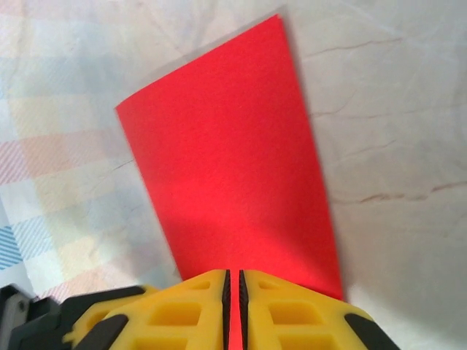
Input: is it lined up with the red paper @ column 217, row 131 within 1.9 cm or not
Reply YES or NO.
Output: NO.
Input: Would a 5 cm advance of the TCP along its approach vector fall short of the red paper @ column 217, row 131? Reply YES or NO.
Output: NO.
